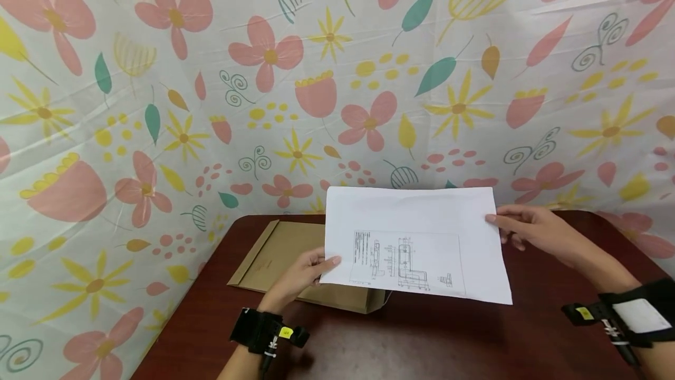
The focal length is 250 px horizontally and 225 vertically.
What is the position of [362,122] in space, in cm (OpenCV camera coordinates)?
(7.4, -16.2, 54.6)

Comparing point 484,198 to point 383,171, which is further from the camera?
point 383,171

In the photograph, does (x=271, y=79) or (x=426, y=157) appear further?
(x=426, y=157)

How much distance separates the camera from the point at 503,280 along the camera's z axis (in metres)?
0.380

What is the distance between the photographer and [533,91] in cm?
41.9

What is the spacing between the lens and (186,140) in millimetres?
602

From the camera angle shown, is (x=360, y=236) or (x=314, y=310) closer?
(x=360, y=236)

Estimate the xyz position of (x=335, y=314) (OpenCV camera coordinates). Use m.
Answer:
(0.014, 0.279, 0.506)

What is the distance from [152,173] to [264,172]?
0.856ft

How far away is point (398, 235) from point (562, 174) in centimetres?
42.8

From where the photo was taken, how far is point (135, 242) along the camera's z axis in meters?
0.440

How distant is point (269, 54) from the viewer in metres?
0.487

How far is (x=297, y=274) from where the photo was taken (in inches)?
16.73

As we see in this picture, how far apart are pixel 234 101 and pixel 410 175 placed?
463mm

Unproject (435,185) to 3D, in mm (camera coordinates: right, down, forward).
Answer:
(265, -13, 619)

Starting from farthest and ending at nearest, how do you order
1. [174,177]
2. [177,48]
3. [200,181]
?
1. [200,181]
2. [174,177]
3. [177,48]

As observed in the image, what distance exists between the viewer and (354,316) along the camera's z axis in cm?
49.8

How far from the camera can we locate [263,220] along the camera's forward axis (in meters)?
0.844

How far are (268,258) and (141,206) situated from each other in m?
0.315

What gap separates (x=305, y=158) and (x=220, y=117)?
225mm

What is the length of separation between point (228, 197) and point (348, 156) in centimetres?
39.8

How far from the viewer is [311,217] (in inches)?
31.93

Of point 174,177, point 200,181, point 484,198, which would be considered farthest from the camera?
point 200,181
